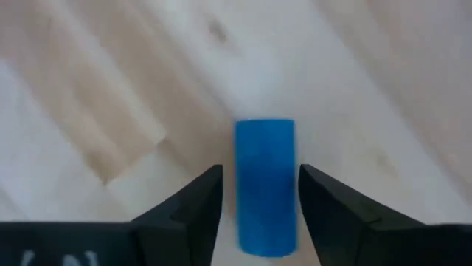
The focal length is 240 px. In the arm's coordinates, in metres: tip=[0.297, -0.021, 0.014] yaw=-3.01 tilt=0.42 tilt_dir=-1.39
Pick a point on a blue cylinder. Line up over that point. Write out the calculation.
Blue cylinder: pixel (265, 184)
Where the gripper would land: (262, 175)
Offset right in the image ≈ 0.002 m
Offset up in the image ≈ -0.003 m
Image right, in the arm's axes = (cos(yaw), sin(yaw)) = (cos(-3.01), sin(-3.01)) = (-0.991, -0.131)
Image up, in the arm's axes = (-sin(yaw), cos(yaw)) = (0.131, -0.991)
Move = offset right · image right + offset up · image up = 0.002 · (-0.991, -0.131) + (-0.003) · (0.131, -0.991) = (-0.002, 0.003) m
Target = tip + move = (0.297, -0.021) + (-0.002, 0.003) = (0.295, -0.018) m
Distance to move = √((-0.002)² + 0.003²) = 0.004 m
Already lined up (within 0.02 m)? 0.004 < 0.02, so yes
